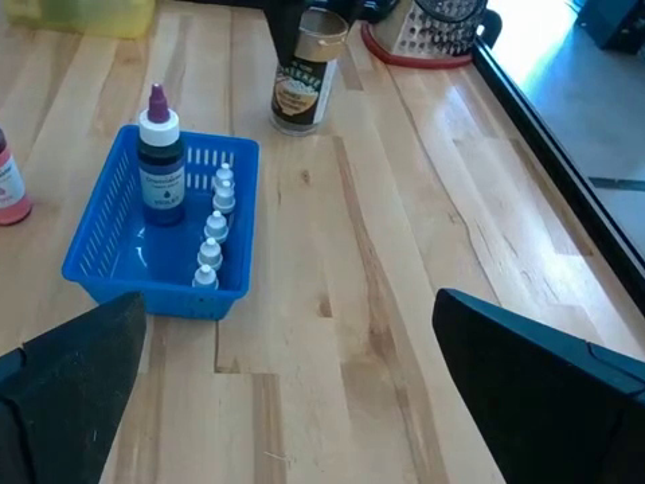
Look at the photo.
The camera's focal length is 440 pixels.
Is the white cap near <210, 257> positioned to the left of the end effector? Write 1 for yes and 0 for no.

1

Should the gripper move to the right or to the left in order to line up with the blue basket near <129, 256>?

left

